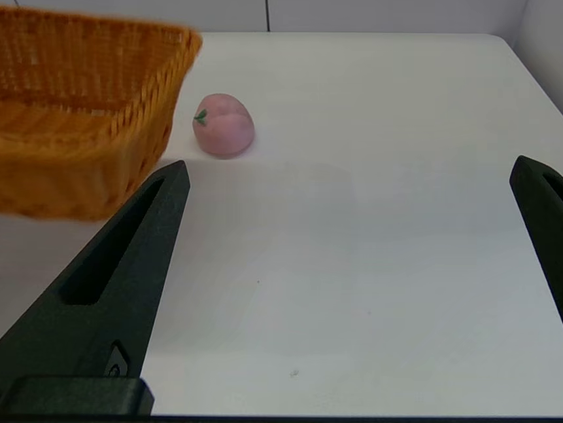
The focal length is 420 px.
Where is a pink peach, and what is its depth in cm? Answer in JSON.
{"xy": [221, 124], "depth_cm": 40.3}
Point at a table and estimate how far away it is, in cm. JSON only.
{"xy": [381, 247], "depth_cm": 33.1}
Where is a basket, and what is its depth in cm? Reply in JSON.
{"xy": [22, 83], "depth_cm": 39.5}
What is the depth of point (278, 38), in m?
0.65
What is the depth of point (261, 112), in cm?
48.8
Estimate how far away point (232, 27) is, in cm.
67.1
